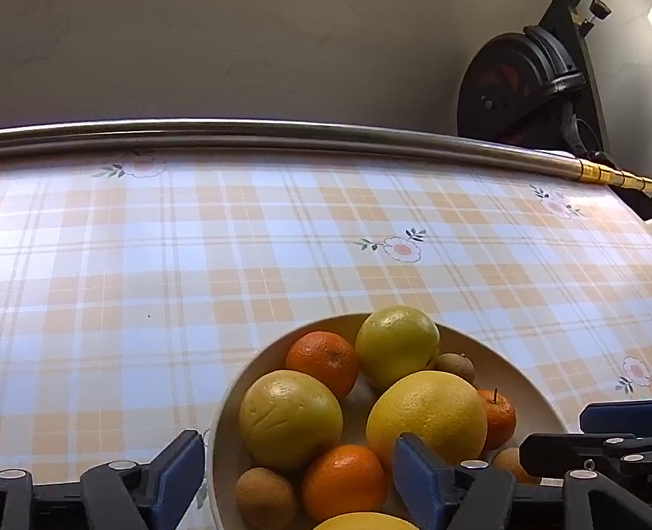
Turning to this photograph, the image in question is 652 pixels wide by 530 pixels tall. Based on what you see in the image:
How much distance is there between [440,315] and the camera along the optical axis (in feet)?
1.129

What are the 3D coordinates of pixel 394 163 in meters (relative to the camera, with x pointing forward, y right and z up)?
(0.505, 0.070, 0.104)

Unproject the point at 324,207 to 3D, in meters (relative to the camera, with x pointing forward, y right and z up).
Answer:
(0.414, -0.001, 0.047)

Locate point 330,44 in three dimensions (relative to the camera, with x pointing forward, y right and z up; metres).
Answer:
(1.407, 0.020, 0.661)

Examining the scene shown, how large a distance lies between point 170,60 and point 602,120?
114.4cm

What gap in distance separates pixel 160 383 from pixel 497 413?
181 mm

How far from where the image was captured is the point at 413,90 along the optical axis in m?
1.580

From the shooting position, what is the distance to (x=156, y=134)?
42.7 centimetres

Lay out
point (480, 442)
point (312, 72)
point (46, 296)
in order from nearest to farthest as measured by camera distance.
point (480, 442)
point (46, 296)
point (312, 72)

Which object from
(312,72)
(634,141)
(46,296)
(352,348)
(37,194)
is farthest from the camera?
(312,72)

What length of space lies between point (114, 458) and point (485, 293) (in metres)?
0.285

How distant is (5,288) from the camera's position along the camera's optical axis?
27.9cm

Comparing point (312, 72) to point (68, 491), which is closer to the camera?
point (68, 491)

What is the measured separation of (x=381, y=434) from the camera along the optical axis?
0.692 ft

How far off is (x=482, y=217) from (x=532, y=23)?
4.667 ft

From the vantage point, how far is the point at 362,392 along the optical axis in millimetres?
274

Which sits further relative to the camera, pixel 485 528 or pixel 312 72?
pixel 312 72

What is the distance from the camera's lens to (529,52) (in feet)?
3.940

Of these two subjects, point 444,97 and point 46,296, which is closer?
point 46,296

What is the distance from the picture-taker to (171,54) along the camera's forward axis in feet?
4.244

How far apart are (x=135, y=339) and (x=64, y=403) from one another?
0.189ft

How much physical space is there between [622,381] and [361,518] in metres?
0.270

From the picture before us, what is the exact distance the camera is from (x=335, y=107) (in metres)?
1.557
